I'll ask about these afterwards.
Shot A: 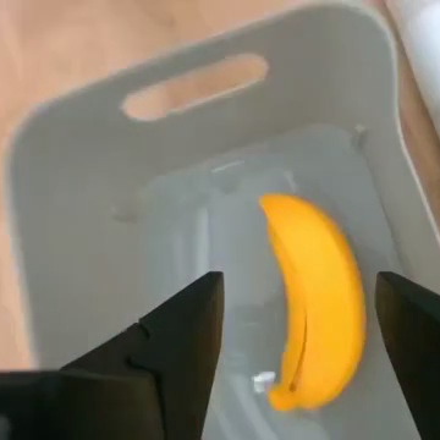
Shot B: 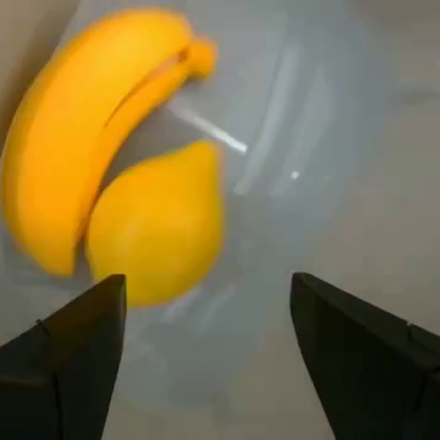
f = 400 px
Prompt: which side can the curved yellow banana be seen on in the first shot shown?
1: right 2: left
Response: 1

